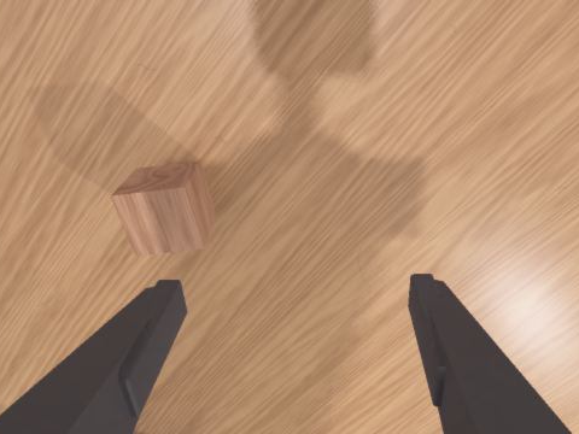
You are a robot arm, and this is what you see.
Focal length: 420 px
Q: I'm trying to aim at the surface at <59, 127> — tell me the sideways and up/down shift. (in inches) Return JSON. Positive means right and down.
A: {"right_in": -5.3, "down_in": -0.4}
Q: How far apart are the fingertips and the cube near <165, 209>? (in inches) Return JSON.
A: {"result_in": 5.0}
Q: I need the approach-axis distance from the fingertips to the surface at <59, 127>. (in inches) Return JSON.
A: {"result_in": 5.3}
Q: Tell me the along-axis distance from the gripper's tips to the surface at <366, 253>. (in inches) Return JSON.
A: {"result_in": 5.7}
